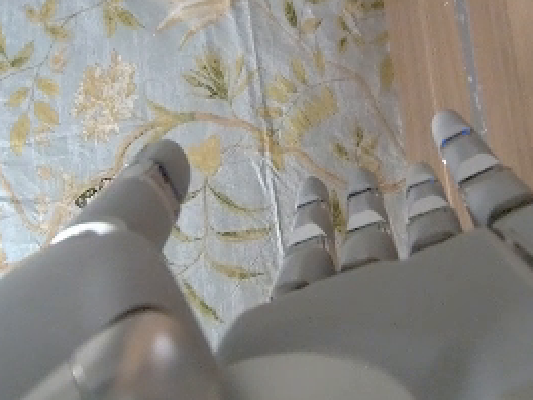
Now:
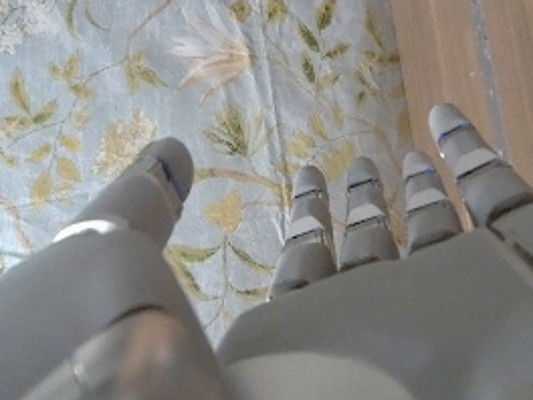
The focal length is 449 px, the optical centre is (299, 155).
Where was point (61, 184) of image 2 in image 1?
[40, 127]
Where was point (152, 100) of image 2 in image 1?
[130, 42]
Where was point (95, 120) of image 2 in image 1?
[73, 62]
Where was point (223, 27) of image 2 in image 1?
out of view
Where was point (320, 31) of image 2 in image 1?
out of view
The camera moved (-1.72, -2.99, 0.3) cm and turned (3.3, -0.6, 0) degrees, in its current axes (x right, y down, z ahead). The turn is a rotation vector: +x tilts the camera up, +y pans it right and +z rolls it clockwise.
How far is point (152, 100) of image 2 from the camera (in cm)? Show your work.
Same point in image 1: (130, 42)
Lens distortion: small, but non-square pixels can throw off triangulation
Depth by eye ≈ 53.5 cm
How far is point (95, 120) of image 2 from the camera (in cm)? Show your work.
Same point in image 1: (73, 62)
Lens distortion: small, but non-square pixels can throw off triangulation
Depth by eye ≈ 52.9 cm
